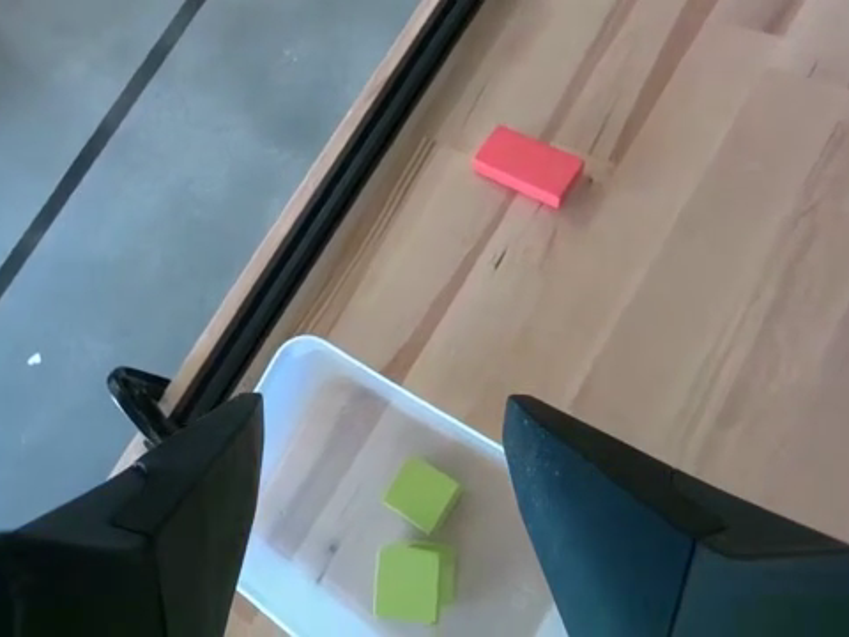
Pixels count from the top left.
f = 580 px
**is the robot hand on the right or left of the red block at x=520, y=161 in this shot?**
left

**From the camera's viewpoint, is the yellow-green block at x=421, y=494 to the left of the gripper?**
no

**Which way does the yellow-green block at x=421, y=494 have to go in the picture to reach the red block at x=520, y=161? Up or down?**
up

